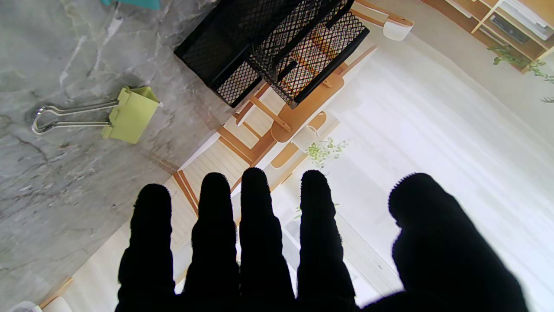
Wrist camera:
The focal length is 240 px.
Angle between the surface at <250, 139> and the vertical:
14 deg
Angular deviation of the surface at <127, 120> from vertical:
48 deg
